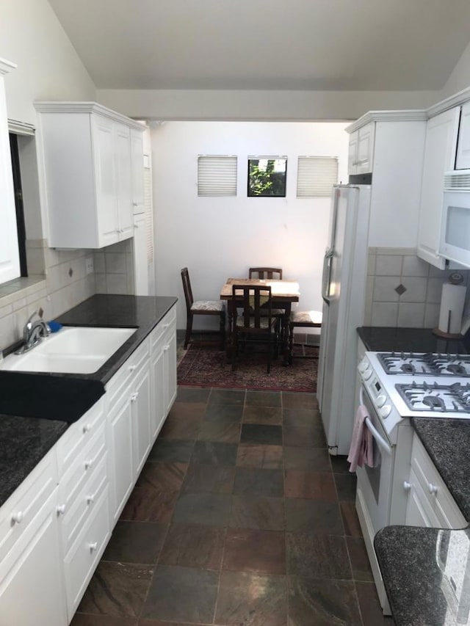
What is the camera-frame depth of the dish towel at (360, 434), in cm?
243.4
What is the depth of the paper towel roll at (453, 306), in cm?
304.3
